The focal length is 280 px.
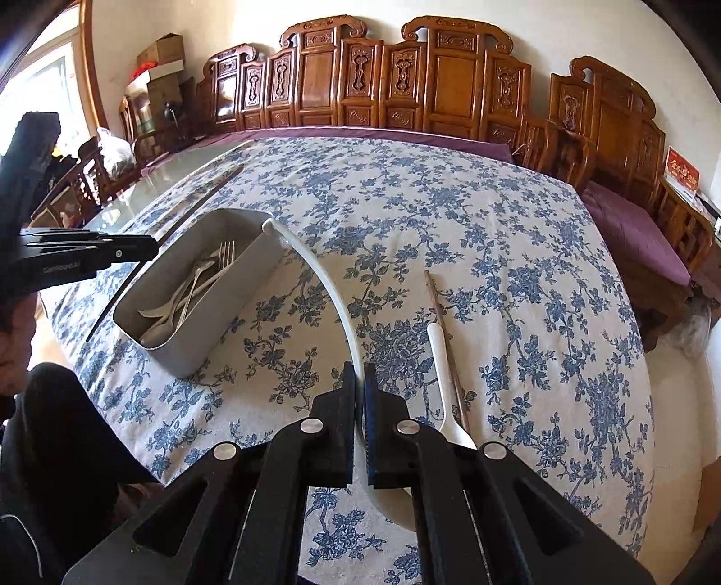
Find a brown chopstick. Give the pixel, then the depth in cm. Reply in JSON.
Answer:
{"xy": [434, 293], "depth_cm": 27.9}

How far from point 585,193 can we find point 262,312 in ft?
3.335

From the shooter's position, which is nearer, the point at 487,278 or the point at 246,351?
the point at 246,351

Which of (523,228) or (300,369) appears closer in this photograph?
(300,369)

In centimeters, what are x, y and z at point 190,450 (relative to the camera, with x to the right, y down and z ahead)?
(-14.4, 12.5, 18.0)

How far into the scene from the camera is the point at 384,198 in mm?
411

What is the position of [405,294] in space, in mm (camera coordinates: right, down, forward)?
(48, -10, 285)

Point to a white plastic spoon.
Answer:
(316, 266)

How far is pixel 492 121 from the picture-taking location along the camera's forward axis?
94.1cm

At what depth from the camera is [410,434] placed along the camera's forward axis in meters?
0.074

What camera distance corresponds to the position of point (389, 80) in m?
1.003

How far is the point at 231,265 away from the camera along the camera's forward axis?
24.6cm

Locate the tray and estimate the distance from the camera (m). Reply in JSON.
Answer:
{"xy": [235, 288], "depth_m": 0.260}

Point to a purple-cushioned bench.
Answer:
(631, 230)

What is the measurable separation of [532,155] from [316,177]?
0.741 metres

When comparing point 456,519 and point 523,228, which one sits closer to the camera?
point 456,519

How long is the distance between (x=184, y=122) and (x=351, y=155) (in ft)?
5.603

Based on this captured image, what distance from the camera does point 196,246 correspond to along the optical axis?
32.0 centimetres

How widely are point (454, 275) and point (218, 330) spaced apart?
0.849ft

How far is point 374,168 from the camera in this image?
0.508 metres

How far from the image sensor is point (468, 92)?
0.906 metres
